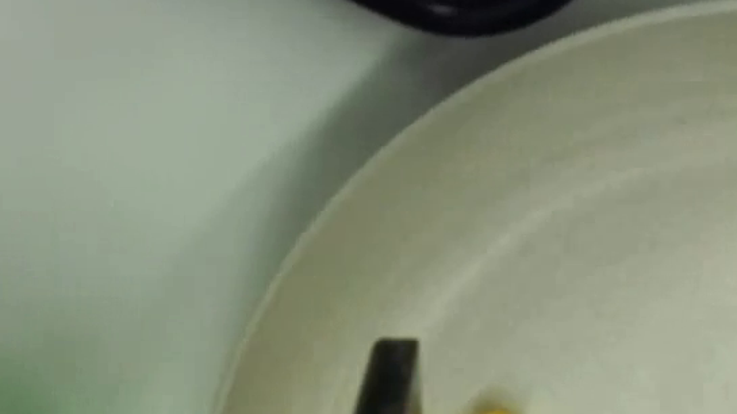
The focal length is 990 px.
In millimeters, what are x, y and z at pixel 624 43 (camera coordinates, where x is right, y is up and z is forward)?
(55, 35, 209)

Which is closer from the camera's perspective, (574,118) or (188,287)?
(574,118)

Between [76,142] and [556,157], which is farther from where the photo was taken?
[76,142]

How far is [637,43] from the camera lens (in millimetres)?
210

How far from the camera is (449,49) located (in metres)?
0.239

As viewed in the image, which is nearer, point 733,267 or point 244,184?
point 733,267

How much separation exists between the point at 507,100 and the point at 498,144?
0.48 inches

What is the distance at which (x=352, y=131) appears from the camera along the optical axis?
24.5 centimetres

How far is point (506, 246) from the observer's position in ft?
0.771

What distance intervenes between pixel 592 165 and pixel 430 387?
2.65 inches

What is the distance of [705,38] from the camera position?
210mm

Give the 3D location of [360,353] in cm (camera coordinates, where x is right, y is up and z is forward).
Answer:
(-0.2, -3.6, 24.3)

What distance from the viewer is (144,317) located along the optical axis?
0.260m

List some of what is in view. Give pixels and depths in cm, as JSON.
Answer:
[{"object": "round beige plate", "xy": [702, 296], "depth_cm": 23.0}]

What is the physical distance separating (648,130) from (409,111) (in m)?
0.058

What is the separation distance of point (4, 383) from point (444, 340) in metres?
0.116

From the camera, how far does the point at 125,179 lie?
0.838ft

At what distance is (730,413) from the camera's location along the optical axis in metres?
0.233
